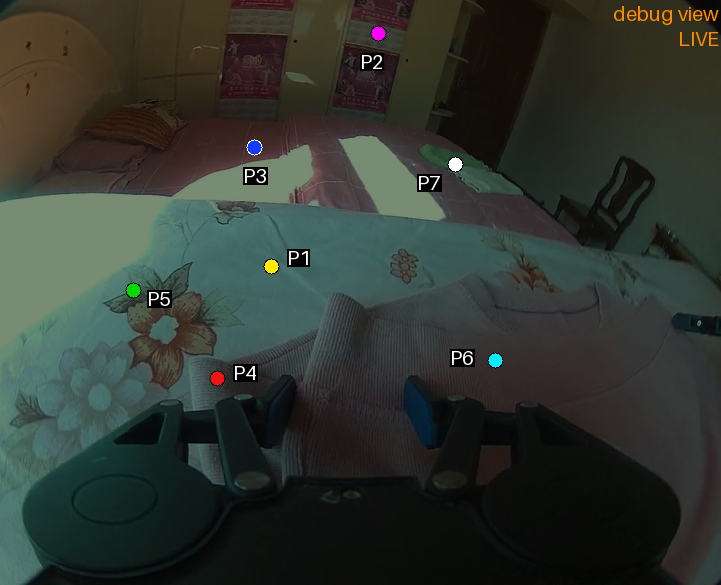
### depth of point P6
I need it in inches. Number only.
7.3

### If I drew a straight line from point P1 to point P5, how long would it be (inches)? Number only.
3.6

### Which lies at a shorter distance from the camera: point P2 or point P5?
point P5

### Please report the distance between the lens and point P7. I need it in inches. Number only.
48.8

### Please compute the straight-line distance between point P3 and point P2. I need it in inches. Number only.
51.8

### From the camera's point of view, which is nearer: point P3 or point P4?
point P4

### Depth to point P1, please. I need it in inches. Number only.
8.4

